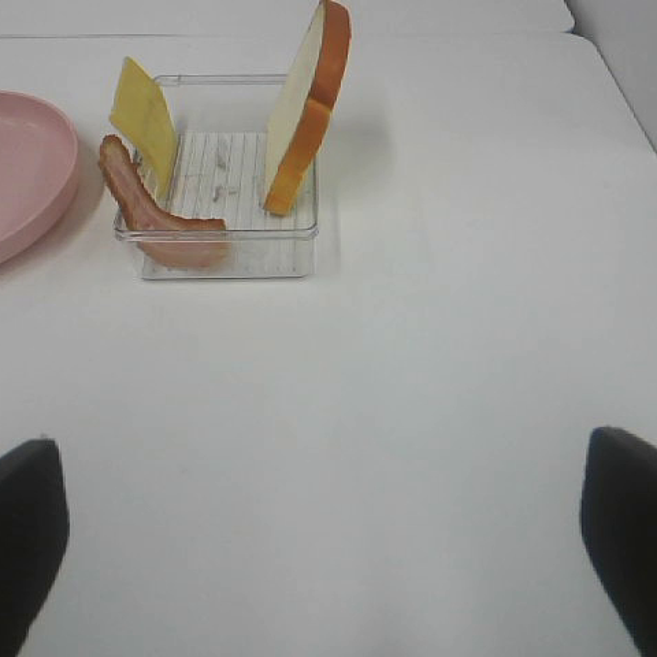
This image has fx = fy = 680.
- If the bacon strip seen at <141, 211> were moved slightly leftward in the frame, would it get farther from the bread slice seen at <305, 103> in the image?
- yes
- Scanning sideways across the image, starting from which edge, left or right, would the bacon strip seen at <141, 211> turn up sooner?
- left
